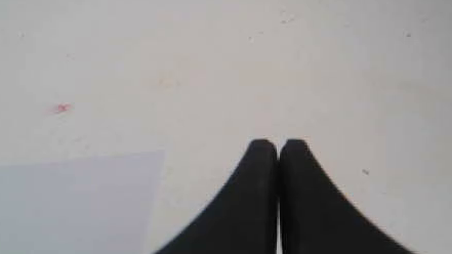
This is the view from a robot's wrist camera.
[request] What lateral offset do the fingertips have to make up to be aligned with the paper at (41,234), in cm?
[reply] Roughly 14.8 cm left for the paper at (41,234).
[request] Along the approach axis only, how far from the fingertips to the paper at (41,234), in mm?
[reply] That'd be 172 mm.
